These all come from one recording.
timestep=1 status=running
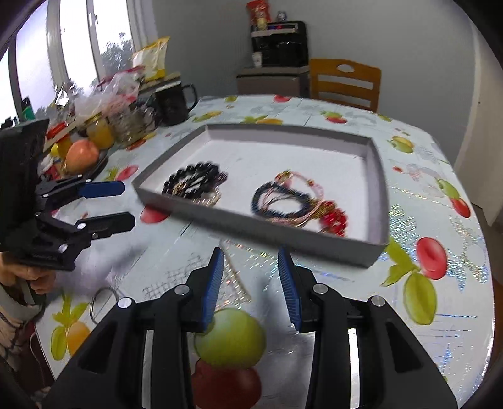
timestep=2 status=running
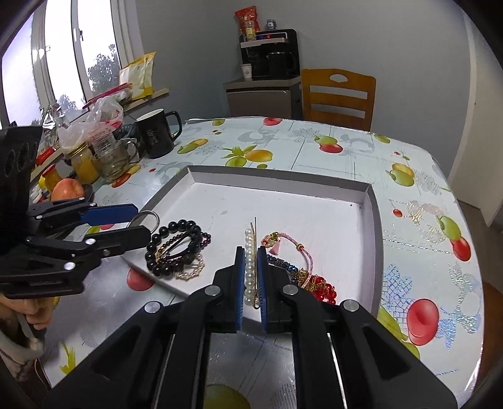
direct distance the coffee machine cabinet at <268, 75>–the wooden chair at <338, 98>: 52 cm
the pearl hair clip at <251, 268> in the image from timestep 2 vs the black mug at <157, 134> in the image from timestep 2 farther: The black mug
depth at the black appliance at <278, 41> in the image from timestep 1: 92 cm
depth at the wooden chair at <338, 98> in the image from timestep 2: 85 cm
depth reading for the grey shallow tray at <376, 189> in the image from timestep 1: 18 cm
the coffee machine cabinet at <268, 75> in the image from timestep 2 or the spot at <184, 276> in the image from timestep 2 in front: The spot at <184, 276> in the image from timestep 2
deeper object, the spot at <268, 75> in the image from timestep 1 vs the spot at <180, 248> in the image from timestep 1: The spot at <268, 75> in the image from timestep 1
